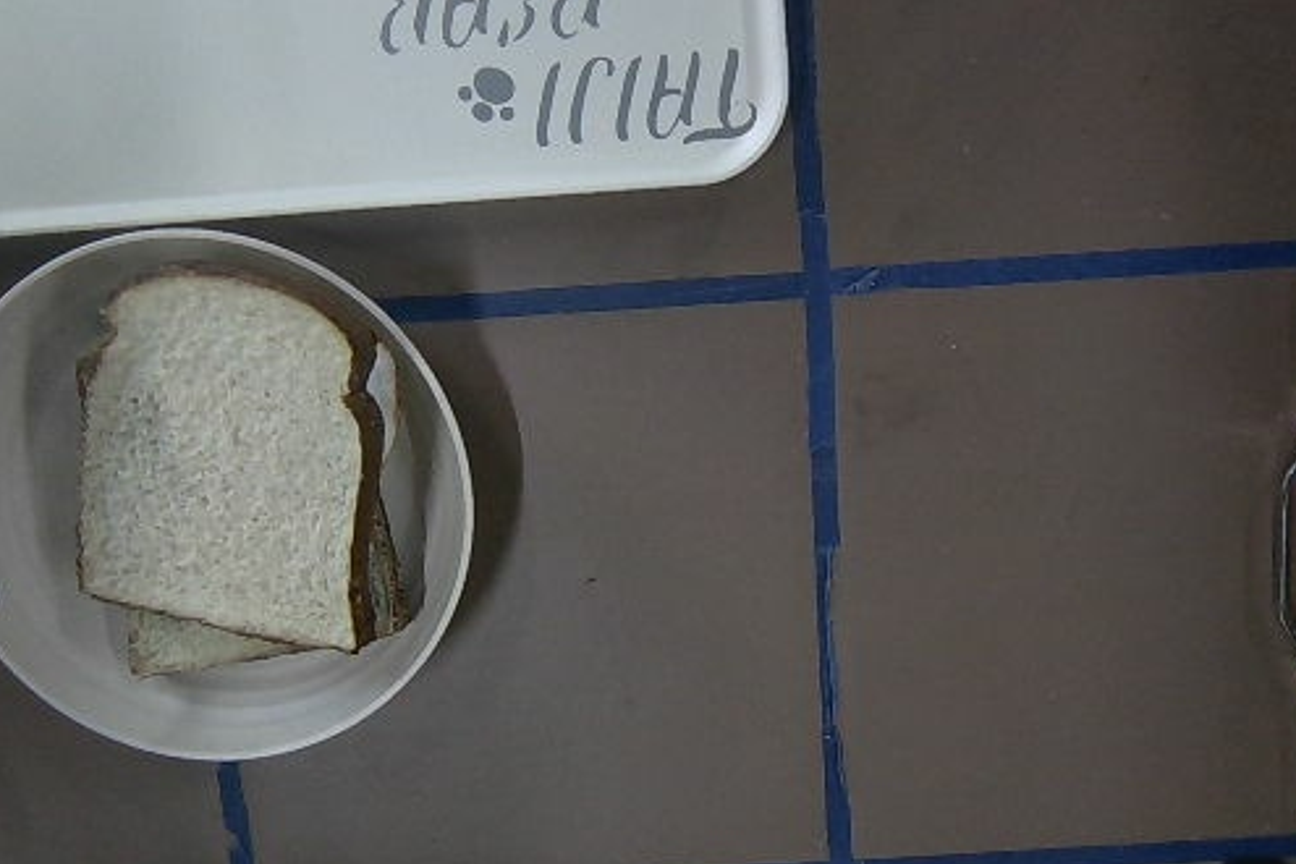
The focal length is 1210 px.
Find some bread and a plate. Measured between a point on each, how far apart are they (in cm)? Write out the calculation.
Bread: at (231, 420), depth ~ 41.9 cm
Plate: at (3, 428), depth ~ 45.4 cm
Gap across the image ~ 10.1 cm
Depth gap = 45.4 - 41.9 = 3.5 cm
Distance = sqrt(gap across the image**2 + depth gap**2) = sqrt(10.1**2 + 3.5**2) = 10.7 cm
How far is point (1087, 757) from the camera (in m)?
0.49
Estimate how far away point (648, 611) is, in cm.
47.6
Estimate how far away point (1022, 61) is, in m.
0.44
